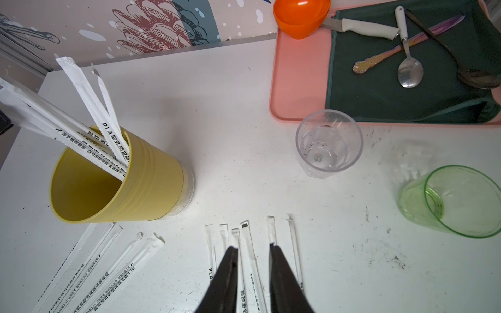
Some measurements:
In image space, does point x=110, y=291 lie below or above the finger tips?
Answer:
below
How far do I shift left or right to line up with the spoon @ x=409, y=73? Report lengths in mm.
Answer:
right 283 mm
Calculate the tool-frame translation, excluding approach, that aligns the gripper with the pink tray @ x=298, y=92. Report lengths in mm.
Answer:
right 93 mm and up 32 mm
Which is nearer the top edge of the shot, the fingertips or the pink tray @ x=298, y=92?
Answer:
the pink tray @ x=298, y=92
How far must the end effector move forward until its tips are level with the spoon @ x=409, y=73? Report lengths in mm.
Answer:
around 284 mm
